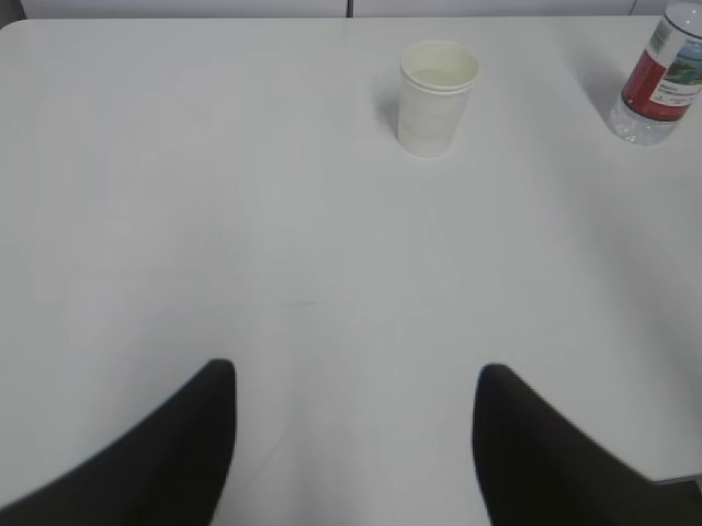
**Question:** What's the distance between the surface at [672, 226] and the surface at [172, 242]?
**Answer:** 42.9 centimetres.

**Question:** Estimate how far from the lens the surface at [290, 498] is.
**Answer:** 31.9 centimetres.

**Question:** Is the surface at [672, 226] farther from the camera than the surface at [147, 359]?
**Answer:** Yes.

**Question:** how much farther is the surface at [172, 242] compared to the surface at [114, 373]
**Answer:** 7.3 centimetres.

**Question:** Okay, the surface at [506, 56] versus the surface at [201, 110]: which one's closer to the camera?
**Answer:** The surface at [201, 110].

